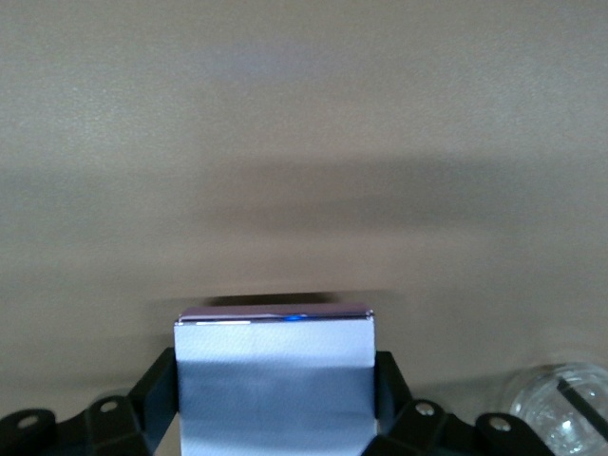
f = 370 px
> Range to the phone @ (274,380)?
Roughly 13.5 cm.
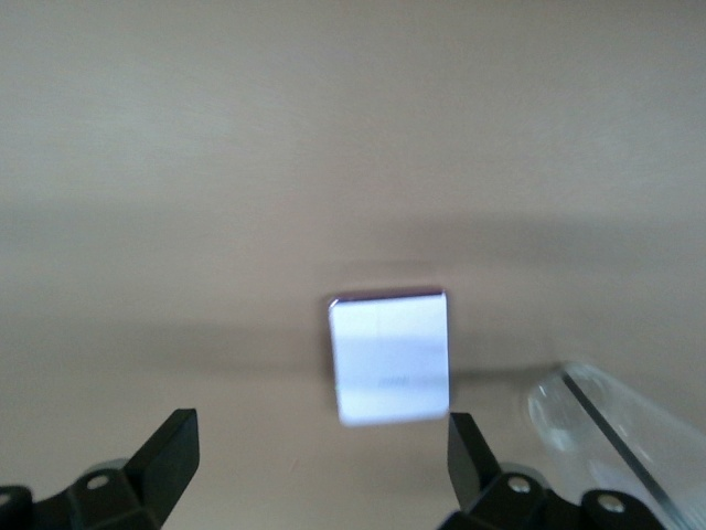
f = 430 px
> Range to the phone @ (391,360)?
Roughly 28.3 cm.
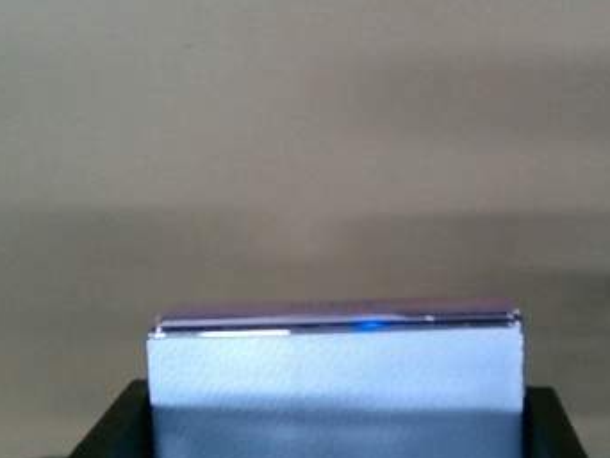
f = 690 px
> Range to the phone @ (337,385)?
Roughly 14.1 cm.
